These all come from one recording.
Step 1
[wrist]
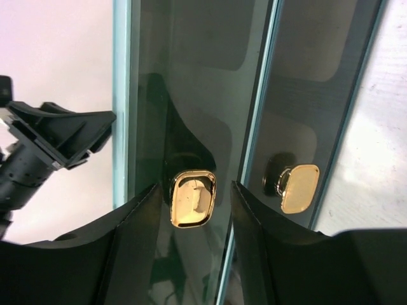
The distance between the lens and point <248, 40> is 5.5 inches.
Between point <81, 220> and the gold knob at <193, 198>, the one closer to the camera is the gold knob at <193, 198>.
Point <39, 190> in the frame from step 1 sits 24.7 inches from the camera.
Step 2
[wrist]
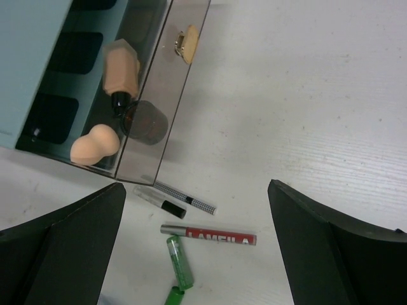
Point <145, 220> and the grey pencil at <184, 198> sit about 2.9 inches from each other.
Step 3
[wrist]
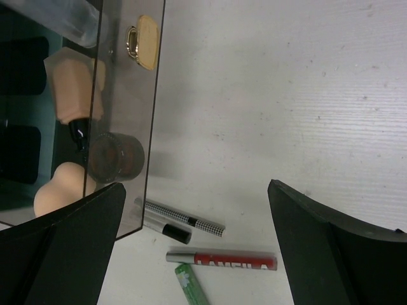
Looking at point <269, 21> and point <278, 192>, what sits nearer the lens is point <278, 192>.
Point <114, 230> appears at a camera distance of 5.2 inches.
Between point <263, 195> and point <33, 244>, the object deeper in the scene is point <263, 195>.
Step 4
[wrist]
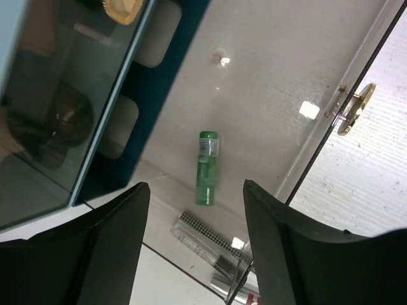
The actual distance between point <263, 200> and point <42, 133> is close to 5.2 inches.
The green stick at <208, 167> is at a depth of 9.5 inches.
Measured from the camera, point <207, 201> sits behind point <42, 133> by 3.9 inches.
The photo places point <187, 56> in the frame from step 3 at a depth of 12.5 inches.
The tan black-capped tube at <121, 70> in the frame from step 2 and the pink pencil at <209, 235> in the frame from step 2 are 9.3 inches apart.
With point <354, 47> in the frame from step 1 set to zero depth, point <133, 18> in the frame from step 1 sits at -1.8 inches.
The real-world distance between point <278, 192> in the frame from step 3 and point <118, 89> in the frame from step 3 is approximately 5.5 inches.
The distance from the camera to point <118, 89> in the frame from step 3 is 7.5 inches.
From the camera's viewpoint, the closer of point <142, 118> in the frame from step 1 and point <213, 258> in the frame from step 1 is point <142, 118> in the frame from step 1.
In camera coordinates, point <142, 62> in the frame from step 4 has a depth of 10.5 inches.
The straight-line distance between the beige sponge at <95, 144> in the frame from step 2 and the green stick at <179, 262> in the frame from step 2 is 7.2 inches.
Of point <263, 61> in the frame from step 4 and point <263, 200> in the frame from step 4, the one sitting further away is point <263, 61> in the frame from step 4.
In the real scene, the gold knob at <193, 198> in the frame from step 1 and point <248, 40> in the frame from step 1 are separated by 3.8 inches, point to point.
